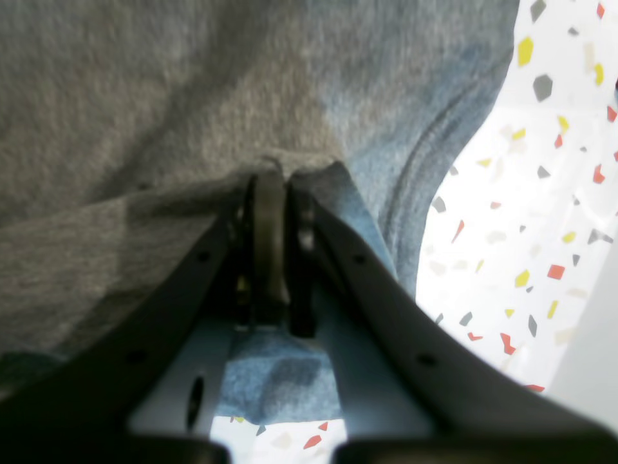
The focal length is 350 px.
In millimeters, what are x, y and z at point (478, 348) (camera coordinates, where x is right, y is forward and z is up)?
(110, 240, -76)

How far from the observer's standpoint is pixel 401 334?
0.064 metres

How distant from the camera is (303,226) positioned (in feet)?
0.312

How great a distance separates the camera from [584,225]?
0.242 metres

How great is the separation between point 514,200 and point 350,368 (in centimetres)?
18.4

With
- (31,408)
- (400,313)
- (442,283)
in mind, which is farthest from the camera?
(442,283)

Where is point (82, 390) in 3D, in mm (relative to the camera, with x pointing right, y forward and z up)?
(-33, 48, -23)

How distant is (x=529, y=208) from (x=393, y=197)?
4.34 inches

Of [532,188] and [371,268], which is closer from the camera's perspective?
[371,268]

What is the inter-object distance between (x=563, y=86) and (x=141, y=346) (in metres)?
0.248

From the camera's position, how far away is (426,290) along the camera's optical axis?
0.215 meters

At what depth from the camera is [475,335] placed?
23.7 centimetres

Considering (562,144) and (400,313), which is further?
(562,144)

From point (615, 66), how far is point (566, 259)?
0.384 ft

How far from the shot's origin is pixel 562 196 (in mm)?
229

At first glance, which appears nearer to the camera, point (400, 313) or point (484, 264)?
point (400, 313)

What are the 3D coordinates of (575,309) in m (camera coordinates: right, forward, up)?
(0.183, 0.259, -0.054)

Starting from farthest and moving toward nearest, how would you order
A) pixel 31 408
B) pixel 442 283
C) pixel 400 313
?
pixel 442 283 → pixel 400 313 → pixel 31 408

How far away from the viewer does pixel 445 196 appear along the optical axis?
7.93 inches

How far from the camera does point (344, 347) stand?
80 millimetres

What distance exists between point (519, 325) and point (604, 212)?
9.1 cm

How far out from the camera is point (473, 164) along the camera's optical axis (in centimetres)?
20.2

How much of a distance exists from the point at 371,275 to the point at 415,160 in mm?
98
